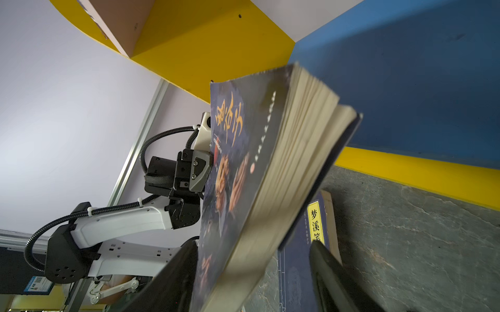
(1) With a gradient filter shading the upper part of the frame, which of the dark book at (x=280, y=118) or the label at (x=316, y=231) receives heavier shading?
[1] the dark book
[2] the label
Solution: 1
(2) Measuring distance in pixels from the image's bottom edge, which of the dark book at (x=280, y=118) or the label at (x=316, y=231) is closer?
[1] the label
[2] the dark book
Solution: 1
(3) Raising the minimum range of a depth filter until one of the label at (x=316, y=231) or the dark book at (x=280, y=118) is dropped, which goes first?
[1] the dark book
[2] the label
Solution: 1
